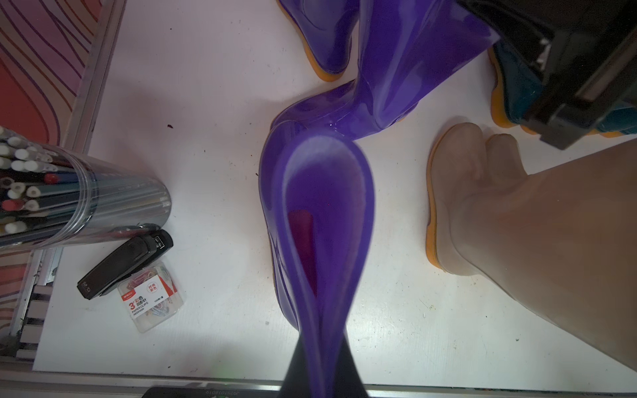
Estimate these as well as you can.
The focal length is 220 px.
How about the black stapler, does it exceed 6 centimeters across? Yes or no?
No
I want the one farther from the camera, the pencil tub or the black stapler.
The black stapler
